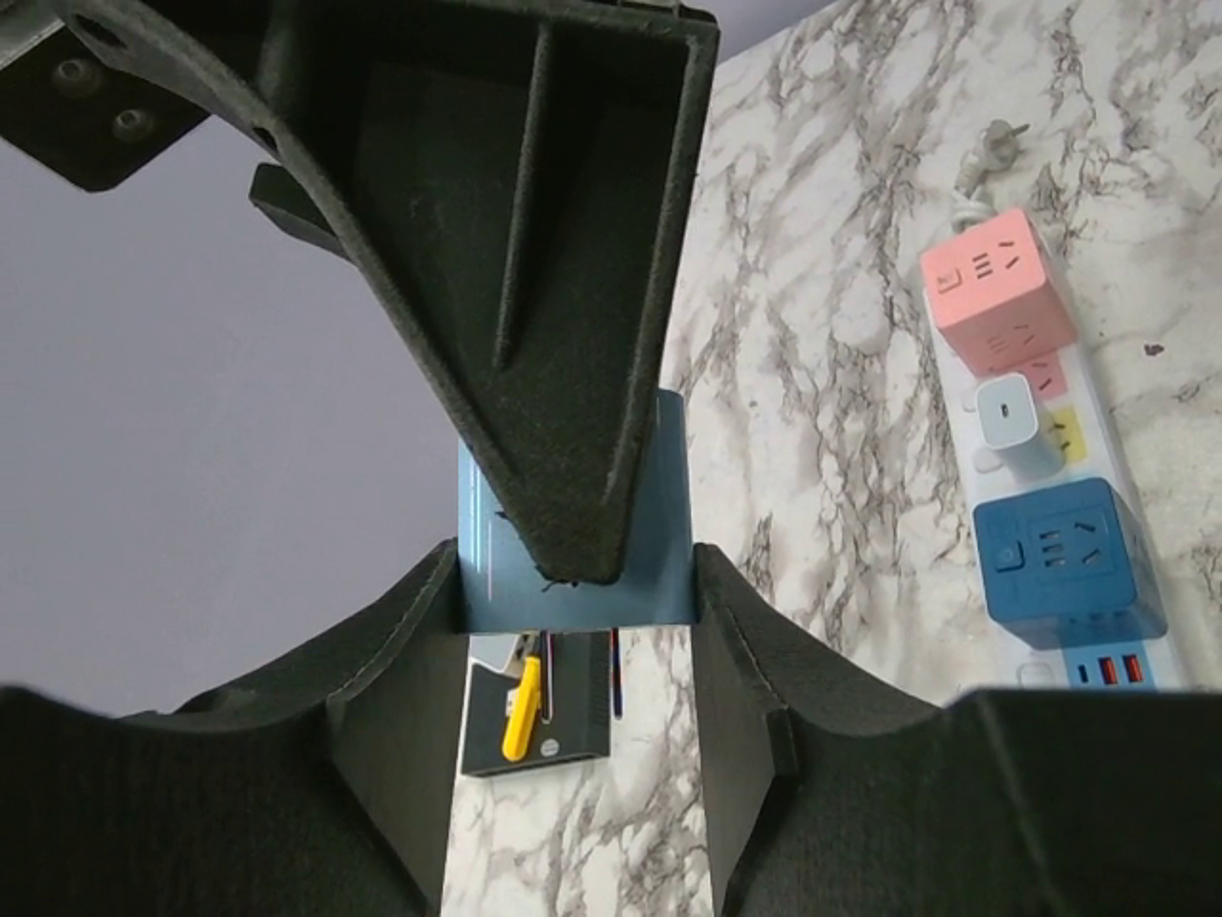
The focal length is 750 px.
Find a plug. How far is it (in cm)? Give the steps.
Location: (1016, 428)
Edges: (983, 440), (1048, 418)
Size in the image = √((1048 - 983)² + (440 - 418)²) = 69 px
True size ≈ 3.3 cm
Depth = focal length × true size / size in the image = 750 × 3.3 / 69 = 35.9 cm
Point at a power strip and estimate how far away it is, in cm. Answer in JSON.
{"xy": [1075, 421], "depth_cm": 40.2}
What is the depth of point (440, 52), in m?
0.112
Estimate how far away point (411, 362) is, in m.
0.740
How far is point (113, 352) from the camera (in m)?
0.564
